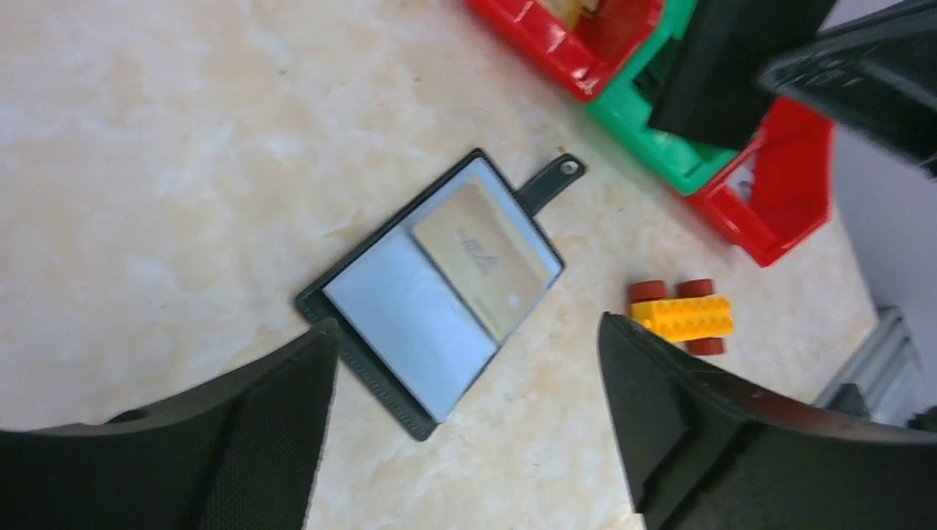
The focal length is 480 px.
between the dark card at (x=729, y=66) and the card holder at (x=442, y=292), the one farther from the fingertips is the dark card.
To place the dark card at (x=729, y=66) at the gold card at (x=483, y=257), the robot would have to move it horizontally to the left in the image.
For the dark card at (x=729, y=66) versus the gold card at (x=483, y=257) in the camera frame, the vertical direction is up.
